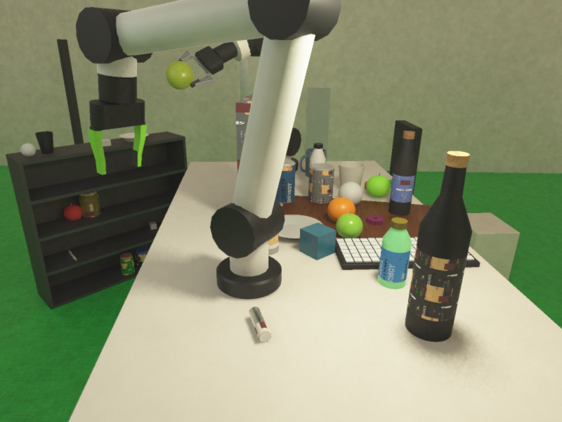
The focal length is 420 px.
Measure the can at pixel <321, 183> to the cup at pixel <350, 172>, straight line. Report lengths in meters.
~0.13 meters

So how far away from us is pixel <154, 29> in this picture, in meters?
~0.71 meters

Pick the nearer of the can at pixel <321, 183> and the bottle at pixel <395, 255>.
The bottle

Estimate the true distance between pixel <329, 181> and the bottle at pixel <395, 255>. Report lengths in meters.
~0.47 meters

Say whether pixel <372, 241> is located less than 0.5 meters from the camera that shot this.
No

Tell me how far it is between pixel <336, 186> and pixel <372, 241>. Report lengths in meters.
~0.46 meters

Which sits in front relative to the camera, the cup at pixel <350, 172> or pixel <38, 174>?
The cup at pixel <350, 172>

